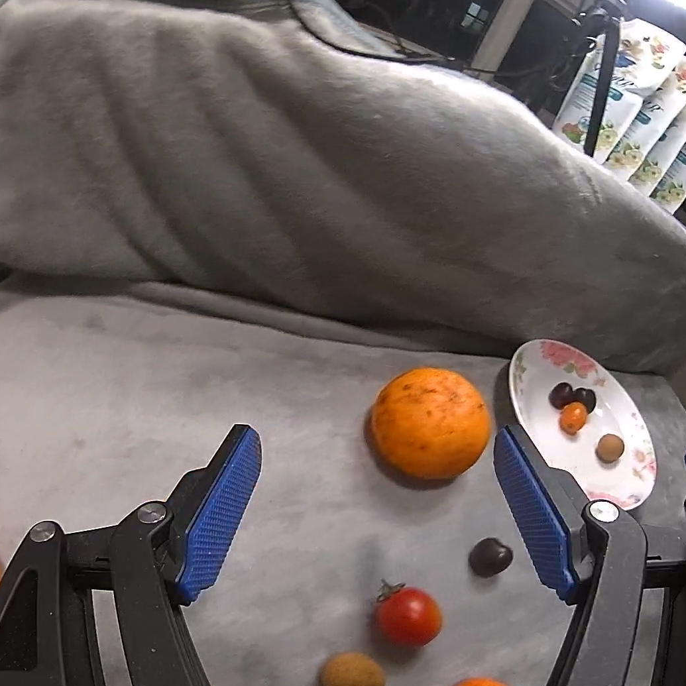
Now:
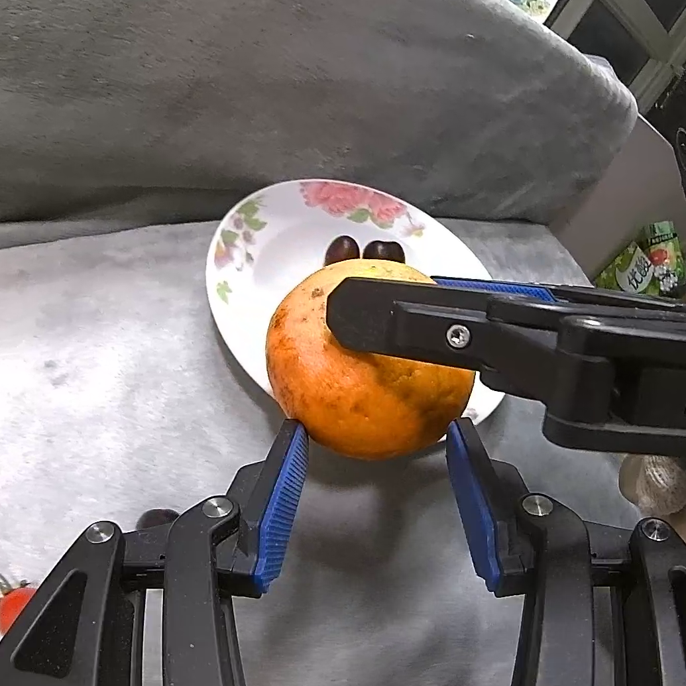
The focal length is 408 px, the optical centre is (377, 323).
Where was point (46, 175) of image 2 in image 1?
[396, 302]
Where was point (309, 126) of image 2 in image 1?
[560, 308]
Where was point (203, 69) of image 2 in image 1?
[529, 268]
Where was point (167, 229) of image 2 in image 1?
[456, 358]
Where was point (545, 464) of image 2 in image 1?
hidden
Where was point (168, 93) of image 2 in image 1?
[505, 278]
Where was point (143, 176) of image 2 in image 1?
[458, 321]
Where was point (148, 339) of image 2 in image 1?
hidden
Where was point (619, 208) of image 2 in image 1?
out of view
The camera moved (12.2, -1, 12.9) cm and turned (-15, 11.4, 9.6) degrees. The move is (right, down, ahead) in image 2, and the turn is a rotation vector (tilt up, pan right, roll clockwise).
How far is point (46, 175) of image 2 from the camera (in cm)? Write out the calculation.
In image 1: (396, 302)
Lens distortion: too large to triangulate
Depth ≈ 15.2 cm
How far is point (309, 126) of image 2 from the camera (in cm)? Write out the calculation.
In image 1: (560, 308)
Lens distortion: too large to triangulate
Depth ≈ 21.5 cm
